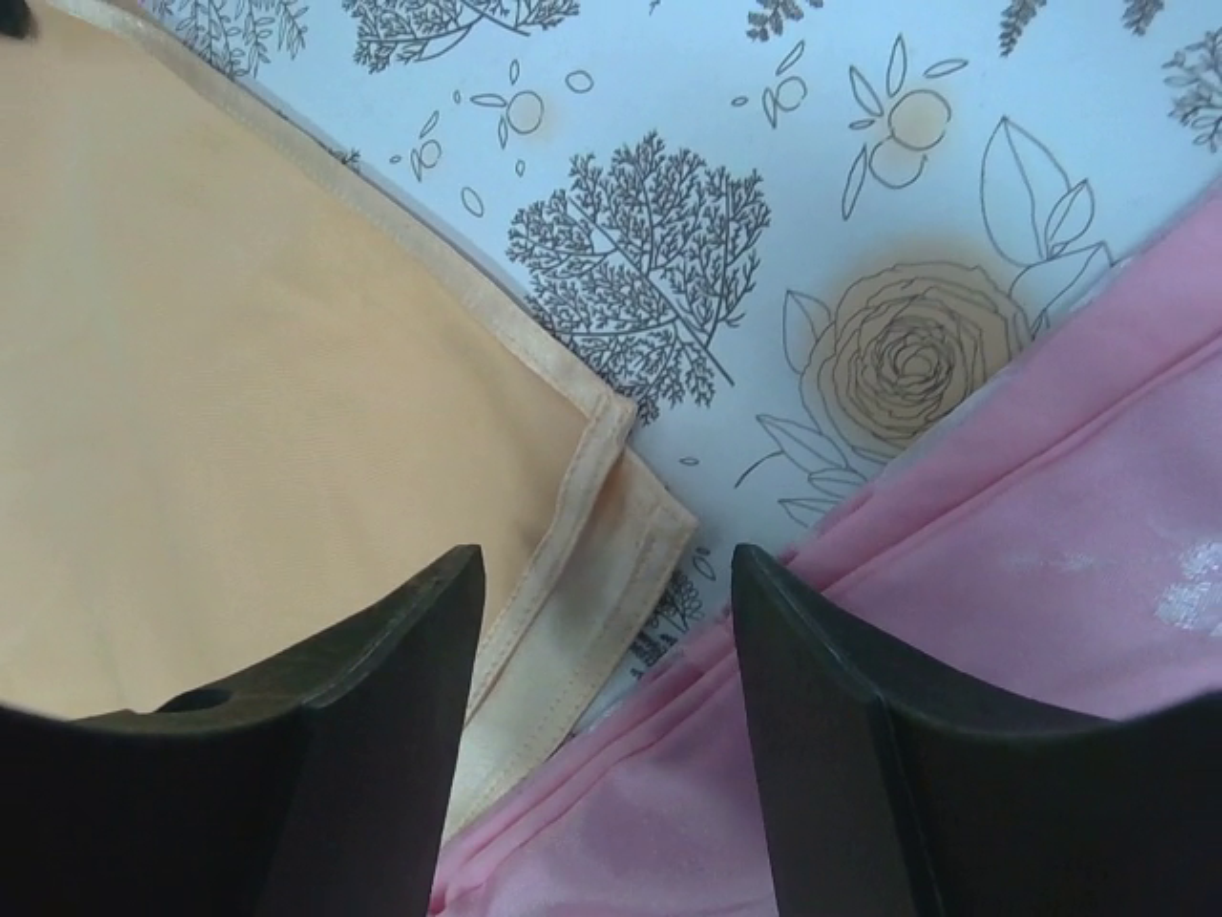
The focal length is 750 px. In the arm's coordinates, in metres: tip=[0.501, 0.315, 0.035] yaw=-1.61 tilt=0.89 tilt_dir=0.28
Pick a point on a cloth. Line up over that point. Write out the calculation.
Cloth: at (1041, 549)
Going straight down, the gripper lands at: (629, 553)
Gap right in the picture ≈ 0.078 m
Gap up in the picture ≈ 0.007 m
Picture right, in the arm's axes = (cos(yaw), sin(yaw)) = (cos(-1.61), sin(-1.61)) = (-0.039, -0.999)
Picture up, in the arm's axes = (-sin(yaw), cos(yaw)) = (0.999, -0.039)
Move = gap right · picture right + gap up · picture up = 0.078 · (-0.039, -0.999) + 0.007 · (0.999, -0.039) = (0.004, -0.078) m
New position = tip + move = (0.501, 0.315) + (0.004, -0.078) = (0.505, 0.237) m
Distance to move = √(0.004² + (-0.078)²) = 0.078 m
Lined up before moving (within 0.02 m)? 0.078 ≥ 0.02, so no
